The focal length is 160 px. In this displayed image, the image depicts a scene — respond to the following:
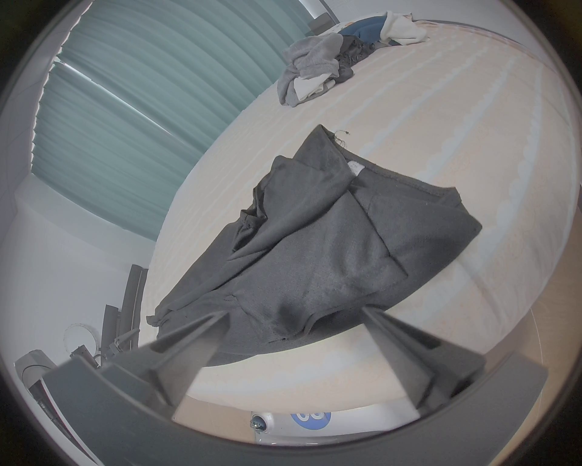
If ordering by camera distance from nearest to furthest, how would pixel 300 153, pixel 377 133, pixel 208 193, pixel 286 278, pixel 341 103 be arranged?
pixel 286 278, pixel 377 133, pixel 300 153, pixel 341 103, pixel 208 193

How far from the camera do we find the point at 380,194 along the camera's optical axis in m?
0.124

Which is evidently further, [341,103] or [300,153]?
[341,103]

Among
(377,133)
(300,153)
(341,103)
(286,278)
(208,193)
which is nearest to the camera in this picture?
(286,278)

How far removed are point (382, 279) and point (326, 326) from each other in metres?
0.055

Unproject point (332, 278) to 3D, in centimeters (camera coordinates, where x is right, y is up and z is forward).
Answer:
(3.1, -3.3, 11.1)

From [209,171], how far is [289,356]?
725mm

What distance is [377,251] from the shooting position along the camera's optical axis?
0.331 ft

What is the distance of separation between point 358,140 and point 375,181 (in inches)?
3.13

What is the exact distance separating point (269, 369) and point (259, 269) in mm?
104

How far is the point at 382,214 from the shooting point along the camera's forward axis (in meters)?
0.112

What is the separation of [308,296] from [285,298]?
0.023 metres

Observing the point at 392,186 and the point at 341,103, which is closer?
the point at 392,186

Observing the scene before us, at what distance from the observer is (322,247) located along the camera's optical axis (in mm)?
130

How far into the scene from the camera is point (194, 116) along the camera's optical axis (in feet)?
3.548

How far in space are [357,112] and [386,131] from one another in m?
0.078

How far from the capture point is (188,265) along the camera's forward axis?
355mm

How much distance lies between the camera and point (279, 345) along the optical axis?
0.123 m

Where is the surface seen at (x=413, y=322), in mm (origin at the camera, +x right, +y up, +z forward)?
(80, -58, 77)

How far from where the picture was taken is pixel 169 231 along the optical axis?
74.1cm

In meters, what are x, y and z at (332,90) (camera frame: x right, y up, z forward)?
(0.095, 0.320, 0.272)

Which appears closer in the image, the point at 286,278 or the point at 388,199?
the point at 388,199

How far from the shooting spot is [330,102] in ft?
0.831
